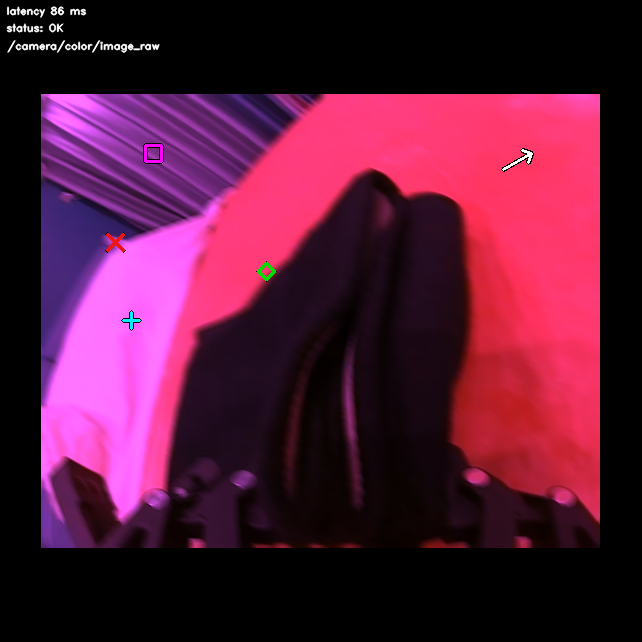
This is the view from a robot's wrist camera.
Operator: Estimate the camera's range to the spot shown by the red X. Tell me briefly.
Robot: It's roughly 177.2 centimetres from the lens.
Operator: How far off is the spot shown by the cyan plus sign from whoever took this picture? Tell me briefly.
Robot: About 82.0 centimetres.
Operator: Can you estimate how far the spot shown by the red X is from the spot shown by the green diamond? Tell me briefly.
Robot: I get 203.8 centimetres.
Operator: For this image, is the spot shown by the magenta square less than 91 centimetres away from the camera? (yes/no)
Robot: No.
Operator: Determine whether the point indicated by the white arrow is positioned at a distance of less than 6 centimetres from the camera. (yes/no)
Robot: No.
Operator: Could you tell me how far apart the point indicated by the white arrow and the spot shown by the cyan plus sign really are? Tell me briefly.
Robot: About 100.2 centimetres apart.
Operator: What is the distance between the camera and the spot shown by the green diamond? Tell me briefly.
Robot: Depth: 40.5 centimetres.
